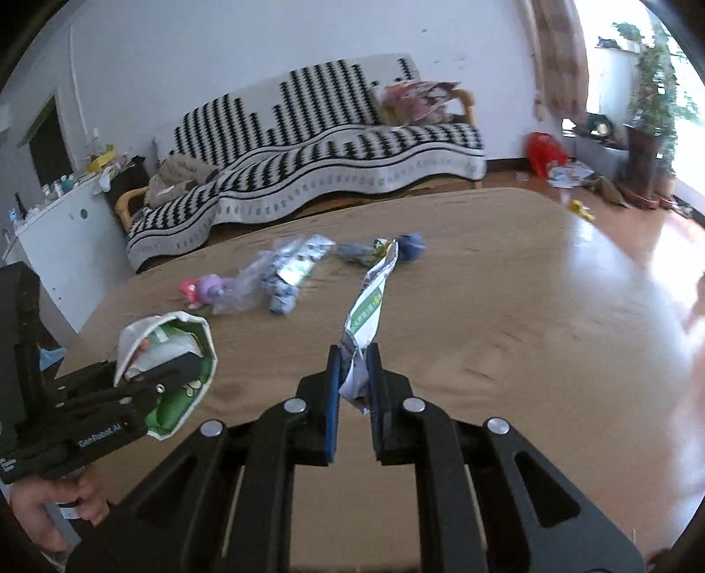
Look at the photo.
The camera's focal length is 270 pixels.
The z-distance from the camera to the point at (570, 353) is 0.19 m.
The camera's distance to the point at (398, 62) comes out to 1.12 m.
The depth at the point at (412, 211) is 0.46 m.
